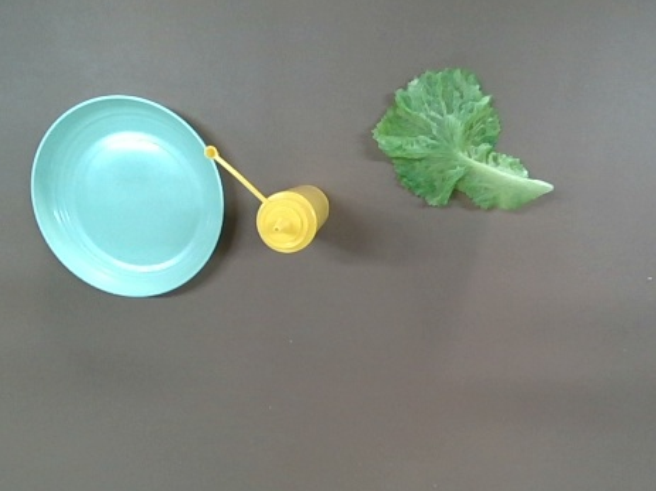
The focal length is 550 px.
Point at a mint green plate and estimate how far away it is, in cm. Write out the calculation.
Position in the image: (128, 191)
Edges: (80, 103), (173, 289)
Size in the image = sqrt((173 - 80)**2 + (289 - 103)**2) = 208 px
Actual size ~ 20.0 cm
Depth = focal length * actual size / size in the image = 550 * 20.0 / 208 = 52.9 cm
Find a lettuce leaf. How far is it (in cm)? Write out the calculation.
Position in the image: (439, 130)
Edges: (407, 85), (492, 207)
Size in the image = sqrt((492 - 407)**2 + (207 - 85)**2) = 149 px
Actual size ~ 14.3 cm
Depth = focal length * actual size / size in the image = 550 * 14.3 / 149 = 52.8 cm
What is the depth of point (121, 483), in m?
0.66
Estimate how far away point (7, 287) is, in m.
0.61
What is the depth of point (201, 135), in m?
0.55
